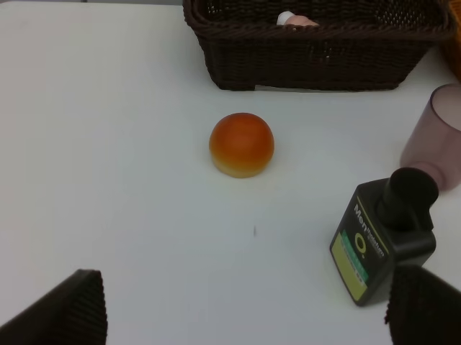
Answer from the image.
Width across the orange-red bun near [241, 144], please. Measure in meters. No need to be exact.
0.07

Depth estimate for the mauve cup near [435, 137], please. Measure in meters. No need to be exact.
0.39

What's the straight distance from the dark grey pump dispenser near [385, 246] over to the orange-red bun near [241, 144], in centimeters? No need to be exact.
17

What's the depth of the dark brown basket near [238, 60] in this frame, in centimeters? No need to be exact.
48

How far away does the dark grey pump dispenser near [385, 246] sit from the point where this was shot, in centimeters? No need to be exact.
31

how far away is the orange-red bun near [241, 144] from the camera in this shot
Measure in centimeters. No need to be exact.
42

